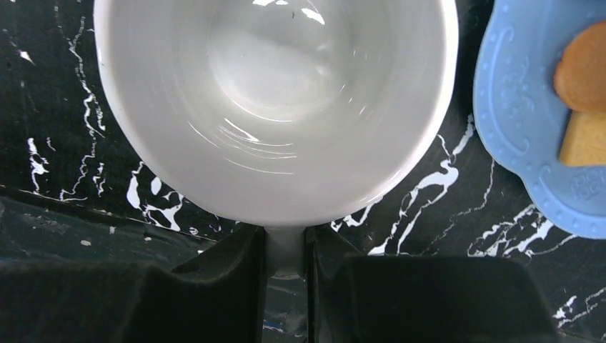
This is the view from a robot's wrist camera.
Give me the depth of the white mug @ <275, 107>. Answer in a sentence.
It's about 5.0 inches away.
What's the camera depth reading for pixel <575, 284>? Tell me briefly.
9.4 inches.
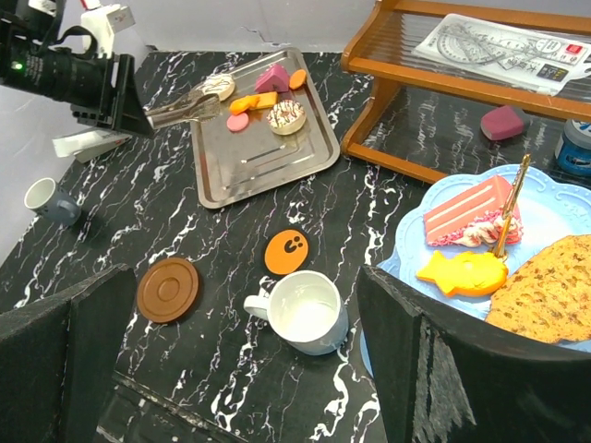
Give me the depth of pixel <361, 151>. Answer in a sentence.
It's about 25.2 inches away.
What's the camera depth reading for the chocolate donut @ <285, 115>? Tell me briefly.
28.4 inches.
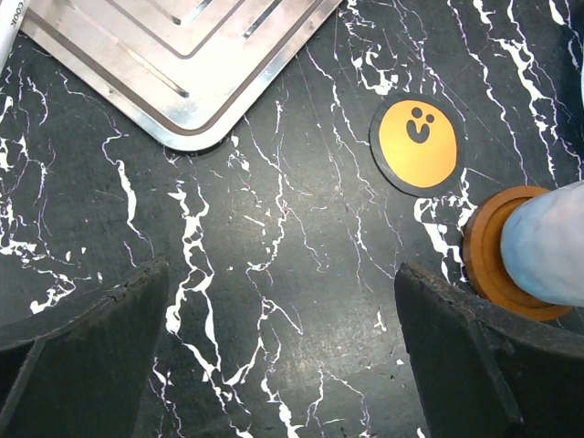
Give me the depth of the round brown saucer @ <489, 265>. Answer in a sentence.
It's about 12.2 inches away.
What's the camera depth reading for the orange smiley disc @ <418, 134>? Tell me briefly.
13.0 inches.
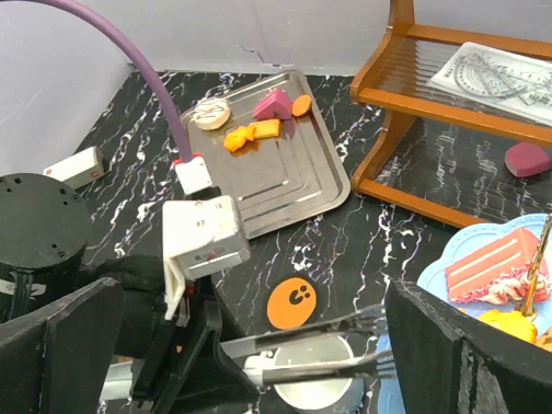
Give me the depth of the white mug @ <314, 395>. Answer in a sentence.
It's about 18.7 inches away.
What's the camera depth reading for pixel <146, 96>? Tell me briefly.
40.1 inches.
